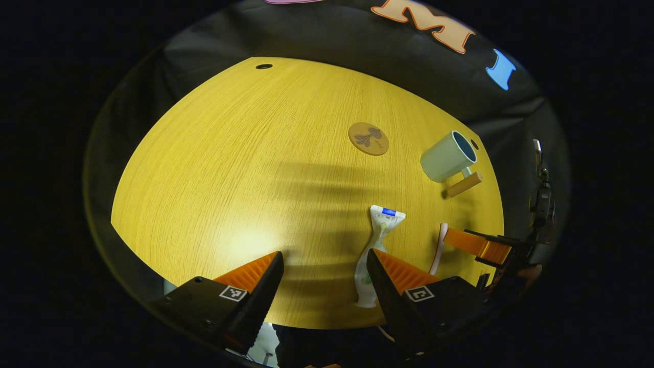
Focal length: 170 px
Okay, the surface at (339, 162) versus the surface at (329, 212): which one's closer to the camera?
surface at (329, 212)
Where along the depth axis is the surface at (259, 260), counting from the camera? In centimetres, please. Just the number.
12.0
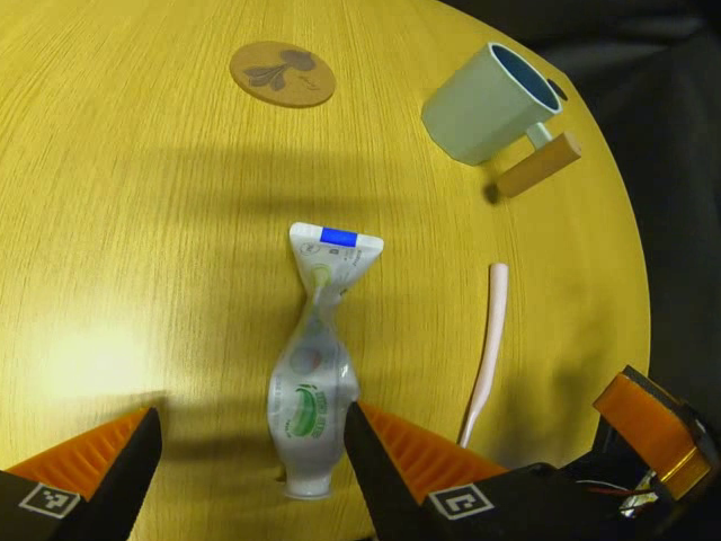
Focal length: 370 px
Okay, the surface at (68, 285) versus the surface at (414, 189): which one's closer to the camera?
surface at (68, 285)
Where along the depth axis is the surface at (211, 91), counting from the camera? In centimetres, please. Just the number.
19.0
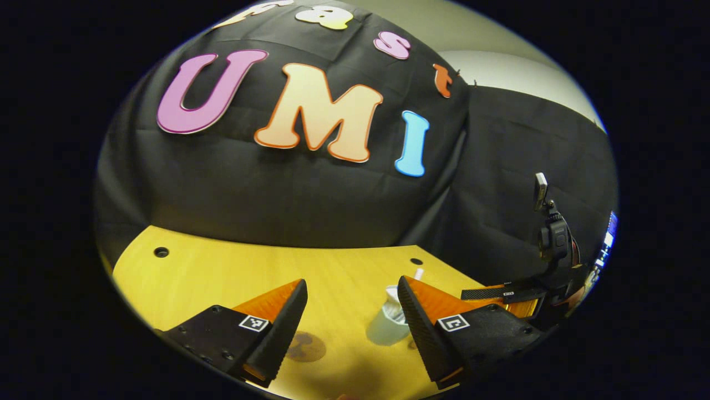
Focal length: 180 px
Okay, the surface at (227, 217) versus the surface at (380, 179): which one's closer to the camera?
surface at (227, 217)
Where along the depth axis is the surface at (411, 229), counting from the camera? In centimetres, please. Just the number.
76.7
